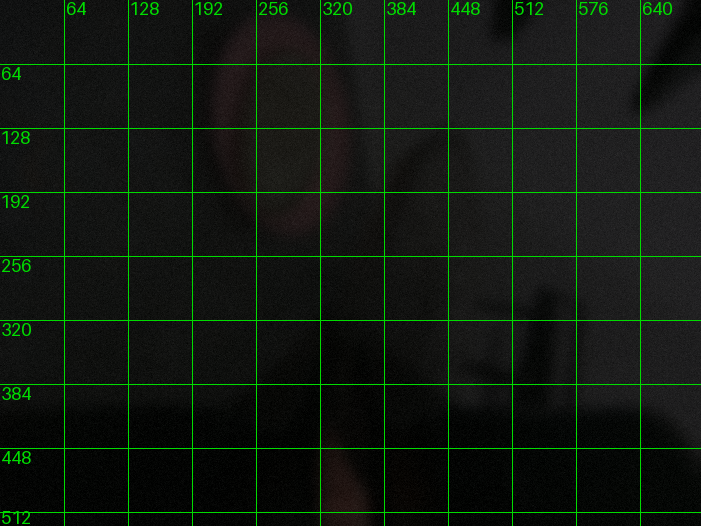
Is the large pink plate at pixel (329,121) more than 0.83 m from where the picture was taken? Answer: nope
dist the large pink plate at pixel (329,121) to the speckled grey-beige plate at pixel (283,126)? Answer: They're about 0.077 m apart.
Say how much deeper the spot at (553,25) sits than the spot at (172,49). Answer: 0.135 m more distance.
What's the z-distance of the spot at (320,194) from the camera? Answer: Estimated at 0.477 m.
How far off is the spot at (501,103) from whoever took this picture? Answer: About 0.512 m.
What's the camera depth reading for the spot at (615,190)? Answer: Looks like 0.498 m.
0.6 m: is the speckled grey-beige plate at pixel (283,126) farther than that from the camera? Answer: nope
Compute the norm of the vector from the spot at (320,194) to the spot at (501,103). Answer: I get 0.246 m.
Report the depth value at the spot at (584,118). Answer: I'd estimate 0.479 m.
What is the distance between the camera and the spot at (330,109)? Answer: The spot at (330,109) sits about 0.474 m away.
